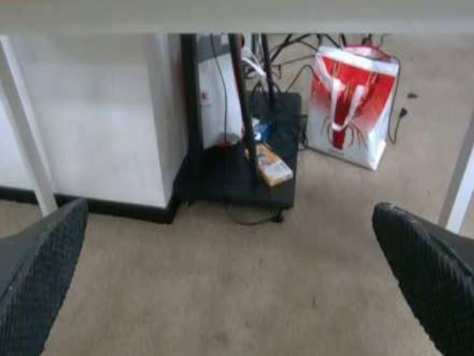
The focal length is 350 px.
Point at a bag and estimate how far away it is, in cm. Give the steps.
Pixel: (354, 77)
Edges: (311, 96), (390, 111)
Apparent size = sqrt((390 - 311)**2 + (111 - 96)**2) = 80 px
Physical size ~ 27.3 cm
Distance = focal length * physical size / apparent size = 350 * 27.3 / 80 = 119.4 cm
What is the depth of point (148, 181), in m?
1.127
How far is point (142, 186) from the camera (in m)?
1.140
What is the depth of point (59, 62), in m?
1.017
